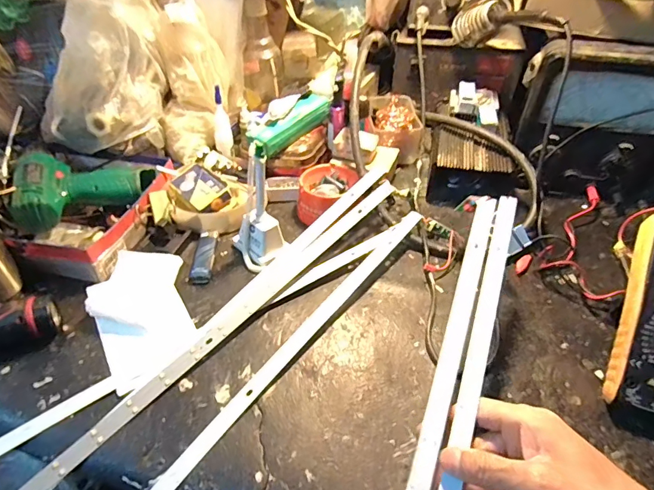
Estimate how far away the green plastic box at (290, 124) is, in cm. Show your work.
Opposite edges: (256, 149), (330, 100)
Real span ≈ 12.4 cm
Span in the image = √((330 − 256)² + (149 − 100)²) = 89 px
Focal length ≈ 430 px
Depth = focal length × real span ÷ span in the image = 430 × 12.4 ÷ 89 = 59.9 cm
